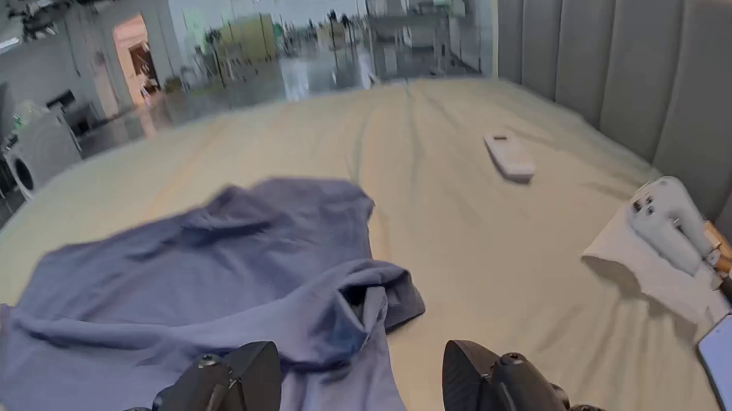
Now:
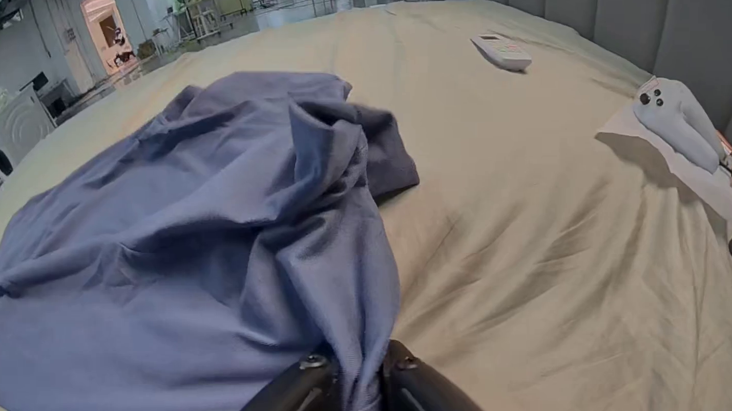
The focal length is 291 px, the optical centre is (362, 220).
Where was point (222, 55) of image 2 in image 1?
[251, 127]
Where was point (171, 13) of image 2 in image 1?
[199, 53]
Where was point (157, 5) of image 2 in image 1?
[186, 43]
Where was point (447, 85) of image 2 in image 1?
[457, 203]
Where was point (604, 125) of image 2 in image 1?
[591, 244]
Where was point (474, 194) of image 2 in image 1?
[466, 325]
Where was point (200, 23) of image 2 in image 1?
[226, 66]
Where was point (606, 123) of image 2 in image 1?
[594, 241]
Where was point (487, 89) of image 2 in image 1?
[492, 208]
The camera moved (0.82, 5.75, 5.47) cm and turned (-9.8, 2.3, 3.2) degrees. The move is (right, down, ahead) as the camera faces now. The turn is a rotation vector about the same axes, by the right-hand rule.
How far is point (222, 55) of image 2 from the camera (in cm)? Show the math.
Same point in image 1: (251, 127)
Lens distortion: too large to triangulate
Estimated depth: about 55.3 cm
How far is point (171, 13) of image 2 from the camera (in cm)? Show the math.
Same point in image 1: (199, 53)
Lens distortion: too large to triangulate
Estimated depth: about 414.5 cm
